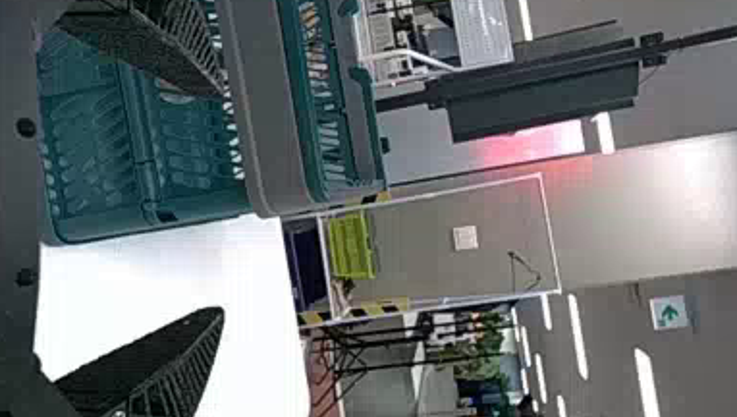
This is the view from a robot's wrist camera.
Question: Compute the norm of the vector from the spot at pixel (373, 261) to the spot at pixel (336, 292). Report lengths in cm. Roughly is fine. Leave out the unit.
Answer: 24

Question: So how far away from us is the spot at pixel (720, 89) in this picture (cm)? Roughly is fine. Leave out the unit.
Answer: 235

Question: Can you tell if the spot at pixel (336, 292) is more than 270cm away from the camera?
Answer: Nope.

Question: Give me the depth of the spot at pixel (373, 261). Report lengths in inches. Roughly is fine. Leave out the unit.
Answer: 84

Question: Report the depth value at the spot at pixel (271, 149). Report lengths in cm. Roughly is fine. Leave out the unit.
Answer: 31

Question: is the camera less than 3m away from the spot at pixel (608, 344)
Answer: Nope.

